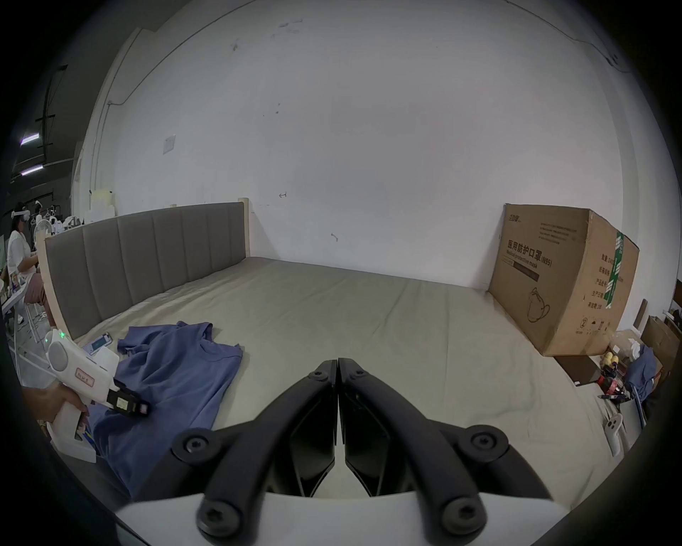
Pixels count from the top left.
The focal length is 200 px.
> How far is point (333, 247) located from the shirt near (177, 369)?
about 94.5 cm
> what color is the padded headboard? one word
Grey
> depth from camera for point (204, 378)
about 33.2 cm
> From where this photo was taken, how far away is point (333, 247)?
about 113.6 cm
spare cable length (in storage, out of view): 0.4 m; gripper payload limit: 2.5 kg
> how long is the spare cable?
0.4 m
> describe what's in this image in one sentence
A wide-angle gripper view of a bed with a grey padded headboard, a crumpled blue garment on the left next to a white handheld device, and a big cardboard box on the right against a white wall.
